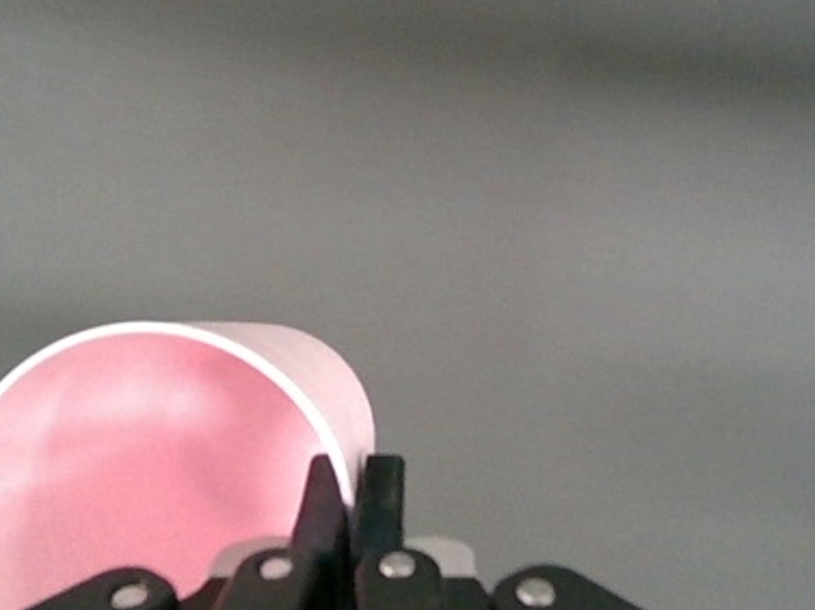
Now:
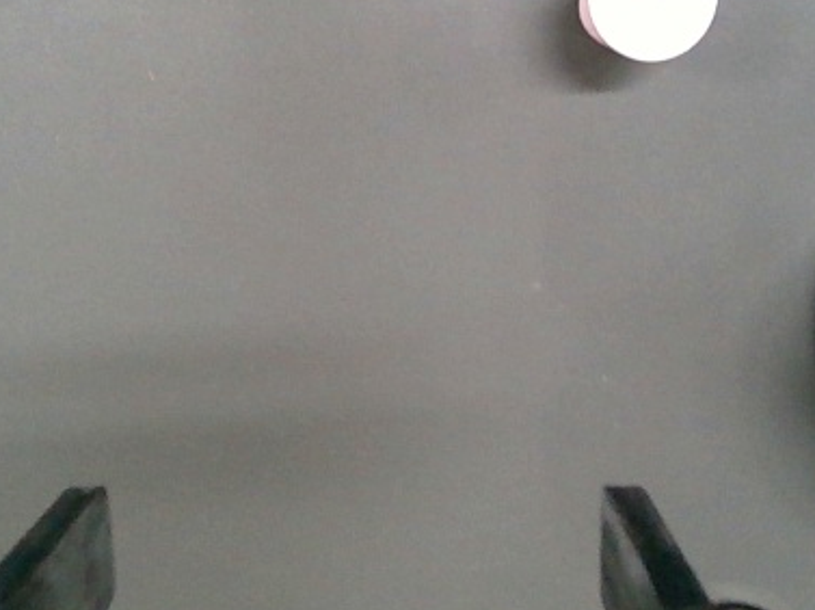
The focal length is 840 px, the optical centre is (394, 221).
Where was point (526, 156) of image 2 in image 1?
out of view
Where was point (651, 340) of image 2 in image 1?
out of view
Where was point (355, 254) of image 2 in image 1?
[617, 558]
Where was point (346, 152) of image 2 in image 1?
[630, 441]
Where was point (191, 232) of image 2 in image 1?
[429, 505]
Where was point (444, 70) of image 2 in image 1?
[759, 366]
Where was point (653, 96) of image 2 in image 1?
out of view
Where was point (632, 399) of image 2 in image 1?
out of view
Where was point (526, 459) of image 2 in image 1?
out of view
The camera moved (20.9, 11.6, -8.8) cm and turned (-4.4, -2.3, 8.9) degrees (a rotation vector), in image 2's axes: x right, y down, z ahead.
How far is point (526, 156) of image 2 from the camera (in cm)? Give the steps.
In image 1: out of view, so can't triangulate
Estimated depth: about 58.4 cm
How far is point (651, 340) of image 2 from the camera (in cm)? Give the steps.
In image 1: out of view, so can't triangulate
Estimated depth: about 60.3 cm
